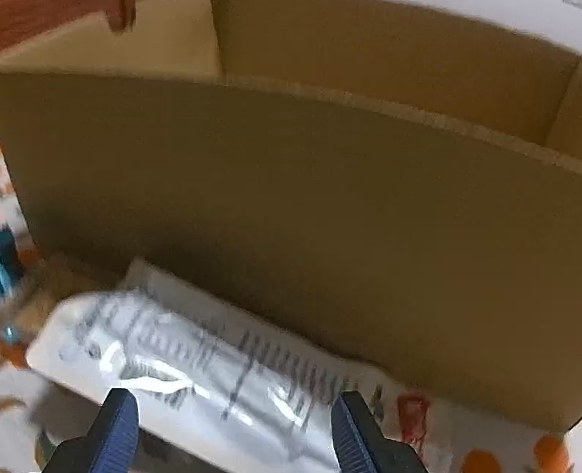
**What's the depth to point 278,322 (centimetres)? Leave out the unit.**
19.4

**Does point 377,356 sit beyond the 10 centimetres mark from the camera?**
yes

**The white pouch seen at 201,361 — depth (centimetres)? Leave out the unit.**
15.8

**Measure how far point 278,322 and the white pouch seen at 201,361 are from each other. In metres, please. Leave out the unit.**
0.045

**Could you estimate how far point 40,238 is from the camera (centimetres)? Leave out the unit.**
22.9

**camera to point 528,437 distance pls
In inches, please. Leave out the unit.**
6.8

